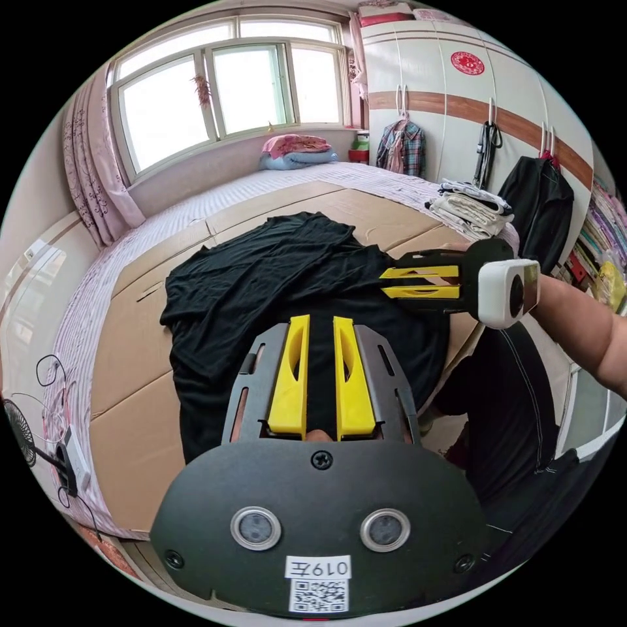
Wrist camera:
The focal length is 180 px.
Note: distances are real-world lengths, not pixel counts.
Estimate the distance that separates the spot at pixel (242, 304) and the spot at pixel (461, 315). 0.568 meters
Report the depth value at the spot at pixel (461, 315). 0.390 meters
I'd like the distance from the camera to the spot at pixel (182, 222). 1.144 meters
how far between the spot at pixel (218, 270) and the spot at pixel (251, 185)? 1.526 meters
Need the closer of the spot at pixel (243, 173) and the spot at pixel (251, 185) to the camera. the spot at pixel (251, 185)
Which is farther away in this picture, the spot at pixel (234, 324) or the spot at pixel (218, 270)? the spot at pixel (218, 270)
